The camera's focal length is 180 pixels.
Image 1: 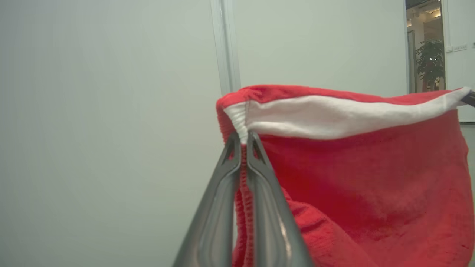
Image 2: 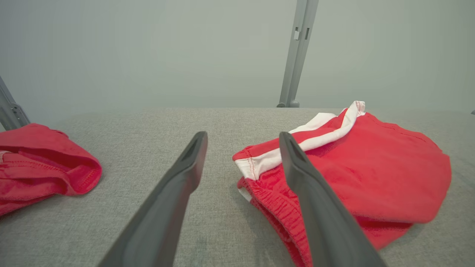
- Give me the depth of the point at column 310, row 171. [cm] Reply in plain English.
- 7.8 centimeters, roughly.
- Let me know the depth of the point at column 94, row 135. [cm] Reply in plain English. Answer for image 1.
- Maybe 44.4 centimeters.
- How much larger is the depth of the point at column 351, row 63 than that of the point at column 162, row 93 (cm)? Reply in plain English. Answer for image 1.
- About 28.4 centimeters.
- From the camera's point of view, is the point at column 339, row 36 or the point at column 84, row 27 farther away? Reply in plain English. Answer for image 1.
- The point at column 339, row 36 is more distant.
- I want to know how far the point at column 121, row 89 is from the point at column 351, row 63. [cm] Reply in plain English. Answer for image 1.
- The distance is about 88.0 centimeters.
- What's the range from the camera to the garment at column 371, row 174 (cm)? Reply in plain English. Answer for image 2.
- It's 19.1 centimeters away.
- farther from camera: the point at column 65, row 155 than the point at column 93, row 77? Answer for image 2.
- no
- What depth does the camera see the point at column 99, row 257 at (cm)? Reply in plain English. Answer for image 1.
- Estimated at 45.8 centimeters.
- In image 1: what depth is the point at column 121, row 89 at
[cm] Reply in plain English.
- The depth is 46.3 centimeters.
